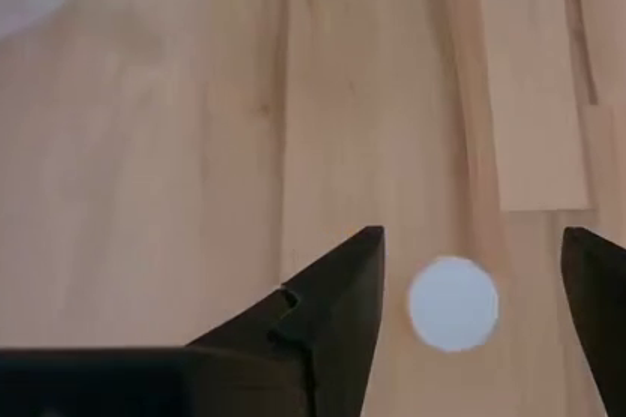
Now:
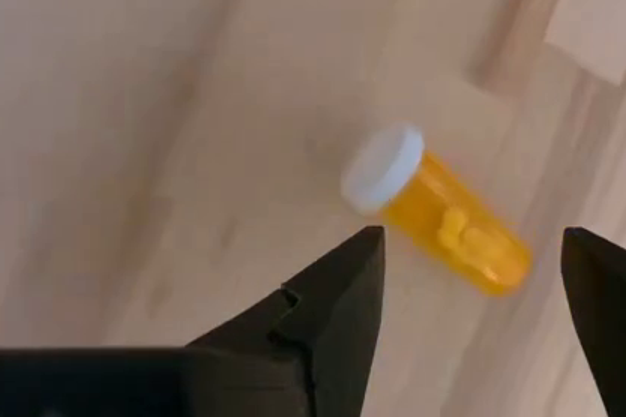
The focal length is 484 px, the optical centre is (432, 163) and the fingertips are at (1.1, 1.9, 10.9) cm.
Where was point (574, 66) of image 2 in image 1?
[539, 213]
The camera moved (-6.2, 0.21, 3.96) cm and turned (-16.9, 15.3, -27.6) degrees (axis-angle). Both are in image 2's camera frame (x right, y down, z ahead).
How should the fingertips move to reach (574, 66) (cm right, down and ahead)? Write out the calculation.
In image 1: (539, 213)
Lens distortion: small
With the camera's turn undone = (539, 213) rotated by (16.9, -15.3, 27.6) degrees = (411, 87)
Parallax in x = 411 - 574 = -163 px
Pixels from centre = 411 - 432 = -21 px
Depth = (focal length · move right - pixels from centre · move ahead) / parallax = (484 · (-6.2) - (-21) · 3.96) / (-163) = (-3000.8 - (-83.16)) / (-163) = -2917.64 / (-163) = 17.9 cm
Right of the camera = (x - centre x) · depth / focal length = (574 - 432) · 17.9 / 484 = 5.3 cm
Down from the camera = (y - centre y) · depth / focal length = (66 - 163) · 17.9 / 484 = -3.6 cm
Offset = (right, down, depth) - fingertips = (5.3, -3.6, 17.9) - (1.1, 1.9, 10.9) = (4.2, -5.5, 7.0) cm
Would the fingertips close on that exact spot? no
